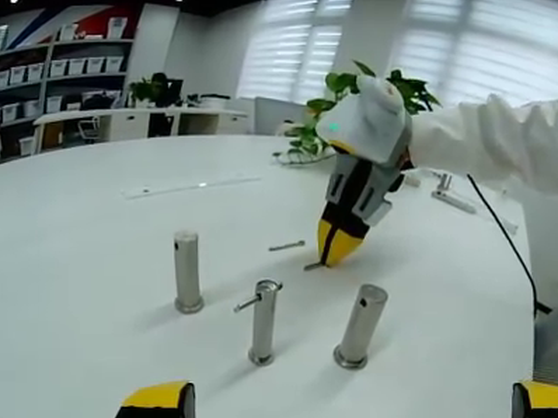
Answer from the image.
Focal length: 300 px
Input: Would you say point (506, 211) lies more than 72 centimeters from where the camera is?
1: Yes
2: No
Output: 1
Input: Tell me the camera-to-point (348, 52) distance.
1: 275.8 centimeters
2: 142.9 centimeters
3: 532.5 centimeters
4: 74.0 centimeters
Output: 1
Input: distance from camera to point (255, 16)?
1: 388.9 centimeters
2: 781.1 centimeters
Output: 1
